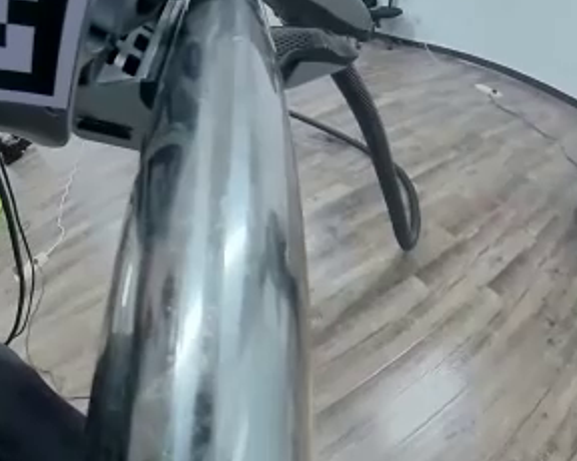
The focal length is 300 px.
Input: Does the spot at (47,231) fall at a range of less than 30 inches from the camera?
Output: No
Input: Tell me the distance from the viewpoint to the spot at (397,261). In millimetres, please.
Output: It's roughly 1182 millimetres from the lens.
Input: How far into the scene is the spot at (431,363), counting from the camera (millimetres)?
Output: The depth is 877 millimetres.
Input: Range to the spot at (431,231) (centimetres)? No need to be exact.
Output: Estimated at 130 centimetres.
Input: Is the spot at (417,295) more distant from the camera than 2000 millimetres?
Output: No
